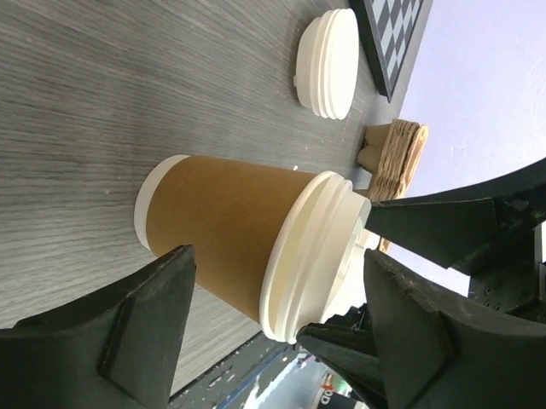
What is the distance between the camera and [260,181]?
17.5cm

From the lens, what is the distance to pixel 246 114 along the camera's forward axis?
26.6cm

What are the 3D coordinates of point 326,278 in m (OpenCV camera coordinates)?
(0.023, 0.031, 0.156)

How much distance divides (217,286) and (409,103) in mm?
787

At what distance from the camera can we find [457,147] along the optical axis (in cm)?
79.4

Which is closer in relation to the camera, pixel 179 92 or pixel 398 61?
pixel 179 92

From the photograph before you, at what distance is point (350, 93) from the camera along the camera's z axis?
1.132 ft

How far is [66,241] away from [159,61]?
96 mm

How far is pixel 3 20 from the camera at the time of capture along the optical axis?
123 millimetres

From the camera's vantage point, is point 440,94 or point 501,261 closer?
point 501,261

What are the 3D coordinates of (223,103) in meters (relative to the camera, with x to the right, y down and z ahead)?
(-0.031, -0.065, 0.240)

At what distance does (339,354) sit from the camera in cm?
15.2

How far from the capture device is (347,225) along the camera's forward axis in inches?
6.23

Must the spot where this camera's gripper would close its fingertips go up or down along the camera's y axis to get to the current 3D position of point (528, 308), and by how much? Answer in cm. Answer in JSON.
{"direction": "down", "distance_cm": 2.8}

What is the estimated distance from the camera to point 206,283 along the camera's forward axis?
0.595ft

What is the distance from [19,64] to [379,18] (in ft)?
1.266

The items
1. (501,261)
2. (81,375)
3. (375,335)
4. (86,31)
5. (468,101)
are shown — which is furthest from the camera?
(468,101)

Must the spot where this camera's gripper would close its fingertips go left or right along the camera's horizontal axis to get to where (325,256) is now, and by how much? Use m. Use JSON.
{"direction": "right", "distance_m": 0.020}

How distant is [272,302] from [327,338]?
2.7 centimetres

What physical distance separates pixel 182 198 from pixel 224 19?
0.112 meters

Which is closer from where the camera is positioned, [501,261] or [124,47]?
[124,47]

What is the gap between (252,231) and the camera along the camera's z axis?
0.160m

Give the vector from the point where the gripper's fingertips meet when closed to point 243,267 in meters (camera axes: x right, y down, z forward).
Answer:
(-0.015, 0.009, 0.011)

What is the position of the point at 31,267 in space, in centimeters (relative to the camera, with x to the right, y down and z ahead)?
(-10.2, 2.7, 15.7)

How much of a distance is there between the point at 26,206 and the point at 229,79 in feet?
0.462

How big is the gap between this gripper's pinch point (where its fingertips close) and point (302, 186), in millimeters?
33

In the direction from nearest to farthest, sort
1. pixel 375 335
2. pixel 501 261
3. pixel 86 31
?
pixel 375 335, pixel 86 31, pixel 501 261
